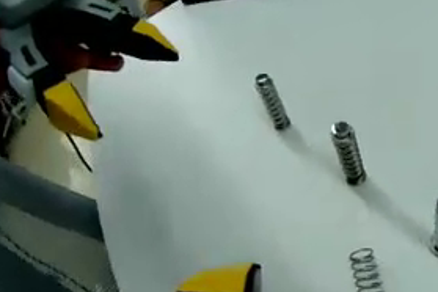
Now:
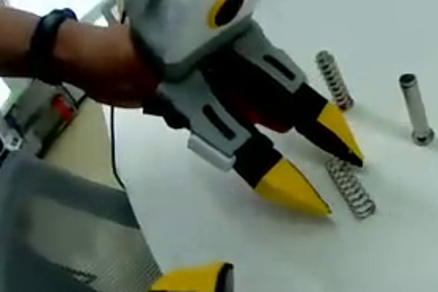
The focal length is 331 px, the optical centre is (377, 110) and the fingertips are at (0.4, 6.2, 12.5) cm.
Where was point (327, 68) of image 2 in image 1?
[345, 144]
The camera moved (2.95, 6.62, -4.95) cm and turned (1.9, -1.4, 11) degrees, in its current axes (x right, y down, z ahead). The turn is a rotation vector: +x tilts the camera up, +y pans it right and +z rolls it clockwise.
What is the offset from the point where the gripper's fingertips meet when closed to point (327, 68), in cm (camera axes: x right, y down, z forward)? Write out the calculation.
In image 1: (345, 144)
Lens distortion: small
Without the rotation = (345, 144) rotated by (-1.9, 1.4, -11) degrees = (361, 160)
Shift in y = 160 - 68 = 92 px
Pixels from centre = 160 - 110 = 50 px
Depth = (focal length × move down - pixels from centre × move ahead) / shift = (331 × 6.62 - 50 × (-4.95)) / 92 = (2191.22 - (-247.5)) / 92 = 2438.72 / 92 = 26.5 cm
Right of the camera ≈ -4.1 cm
Down from the camera ≈ -3.5 cm
From the fingertips = (right, down, depth) - fingertips = (-4.1, -3.5, 26.5) - (0.4, 6.2, 12.5) = (-4.5, -9.7, 14.0) cm
Between the fingers? no
